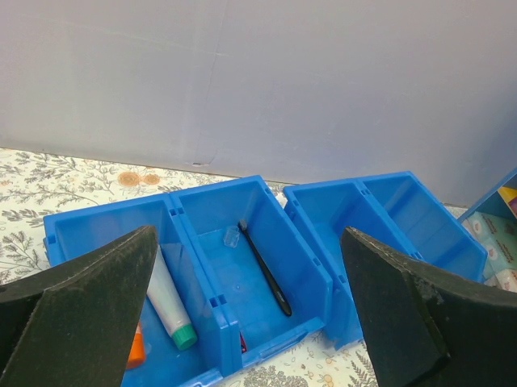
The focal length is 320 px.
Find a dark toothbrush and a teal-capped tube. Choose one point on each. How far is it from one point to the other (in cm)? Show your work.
Dark toothbrush: pixel (266, 271), depth ≈ 51.2 cm
Teal-capped tube: pixel (170, 305), depth ≈ 41.6 cm
Difference across the image ≈ 13.2 cm
Depth difference = 51.2 − 41.6 = 9.6 cm
Straight-line distance = √(difference across the image² + depth difference²) = √(13.2² + 9.6²) = 16.3 cm
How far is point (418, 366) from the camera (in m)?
0.081
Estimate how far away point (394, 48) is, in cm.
52.5
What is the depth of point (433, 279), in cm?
8.4
